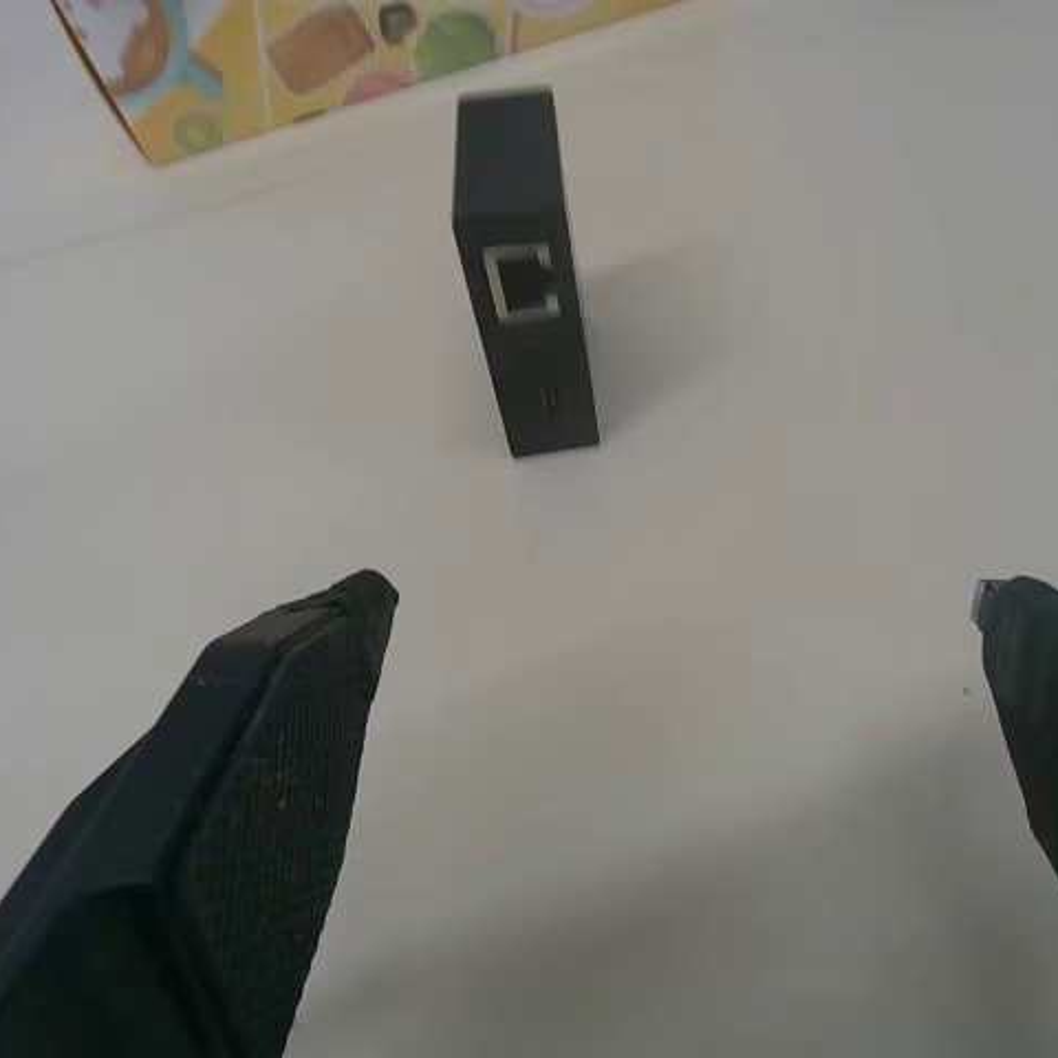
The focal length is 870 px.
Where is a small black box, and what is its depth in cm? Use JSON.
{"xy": [510, 197], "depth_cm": 14.6}
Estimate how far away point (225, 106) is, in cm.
26.8
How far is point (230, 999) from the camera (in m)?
0.06
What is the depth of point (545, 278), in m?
0.15
